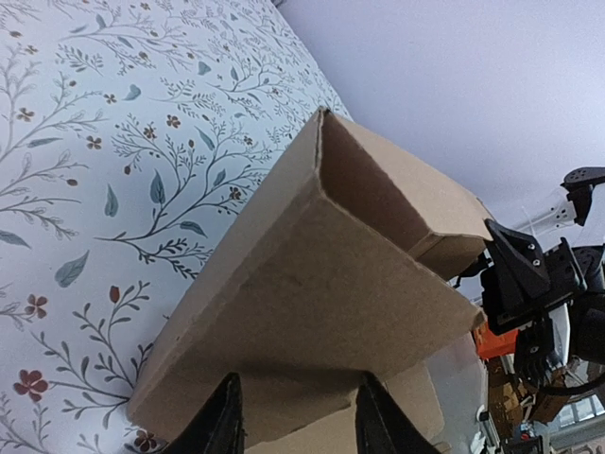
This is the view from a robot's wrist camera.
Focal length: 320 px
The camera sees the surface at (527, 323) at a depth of 23.4 cm.
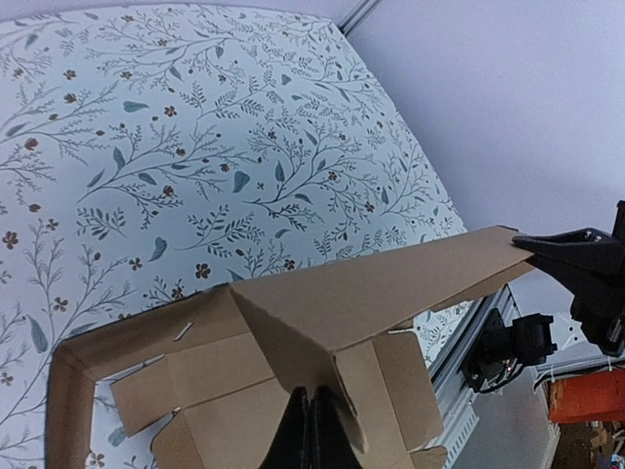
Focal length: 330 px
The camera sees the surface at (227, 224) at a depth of 35.7 cm.
